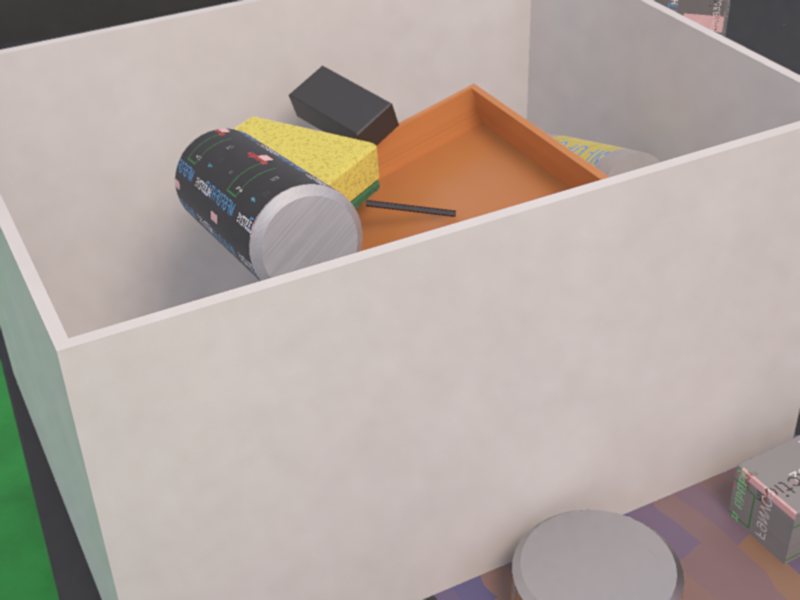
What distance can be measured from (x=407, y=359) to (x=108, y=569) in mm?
161

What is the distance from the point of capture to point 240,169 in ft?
1.803

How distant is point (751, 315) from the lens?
622mm

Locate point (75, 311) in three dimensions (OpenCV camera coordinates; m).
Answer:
(-0.214, 0.008, 0.774)

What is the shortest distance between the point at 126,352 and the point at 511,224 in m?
0.172

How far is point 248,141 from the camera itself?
589 millimetres

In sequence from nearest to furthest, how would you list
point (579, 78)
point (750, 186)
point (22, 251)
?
point (22, 251) → point (750, 186) → point (579, 78)

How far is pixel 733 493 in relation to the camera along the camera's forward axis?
64.7cm

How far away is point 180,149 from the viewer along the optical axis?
749mm

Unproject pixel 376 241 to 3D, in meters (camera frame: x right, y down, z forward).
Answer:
(-0.013, -0.033, 0.666)

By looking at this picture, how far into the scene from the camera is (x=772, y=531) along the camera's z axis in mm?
627

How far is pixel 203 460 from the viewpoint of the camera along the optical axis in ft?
1.628

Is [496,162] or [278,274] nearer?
[278,274]

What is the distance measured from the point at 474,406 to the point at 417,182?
19.0 centimetres

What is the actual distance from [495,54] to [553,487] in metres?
0.341

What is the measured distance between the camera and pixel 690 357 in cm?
61.6

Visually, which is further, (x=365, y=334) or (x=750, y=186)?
(x=750, y=186)

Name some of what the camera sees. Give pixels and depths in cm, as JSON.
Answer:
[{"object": "box", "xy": [343, 107], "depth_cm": 70.0}]
